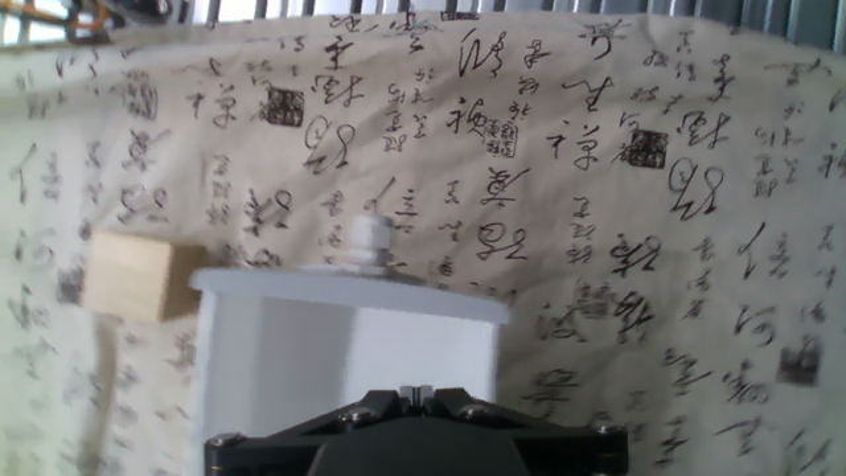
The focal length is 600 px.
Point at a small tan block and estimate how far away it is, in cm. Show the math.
Location: (139, 269)
Edges: (138, 318), (150, 240)
Apparent span = √((150 − 138)² + (318 − 240)²) = 79 px
True span ≈ 5.8 cm
Distance from the camera = focal length × true span / apparent span = 600 × 5.8 / 79 = 44.1 cm
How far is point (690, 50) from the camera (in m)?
0.475
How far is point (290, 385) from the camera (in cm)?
38.8
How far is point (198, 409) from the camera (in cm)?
31.0
